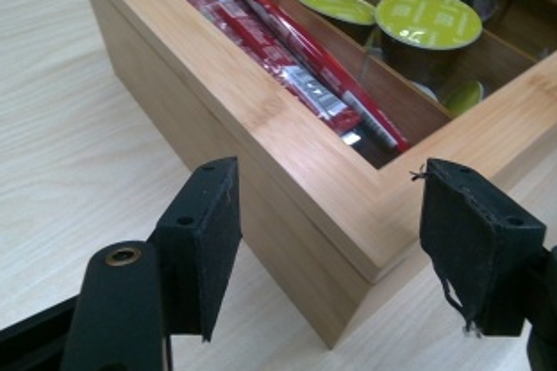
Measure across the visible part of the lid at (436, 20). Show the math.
Actual span ≈ 5.2 cm
Endpoints: (377, 20), (479, 20)
Span in pixels = 479 - 377 = 102 px
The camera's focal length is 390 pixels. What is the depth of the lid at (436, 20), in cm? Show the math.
Distance = focal length · actual span / span in pixels = 390 · 5.2 / 102 = 19.9 cm
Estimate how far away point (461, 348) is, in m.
0.175
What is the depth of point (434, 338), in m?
0.177
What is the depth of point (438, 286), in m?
0.192
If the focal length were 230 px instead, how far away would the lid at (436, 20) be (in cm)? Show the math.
Distance = focal length · actual span / span in pixels = 230 · 5.2 / 102 = 11.7 cm
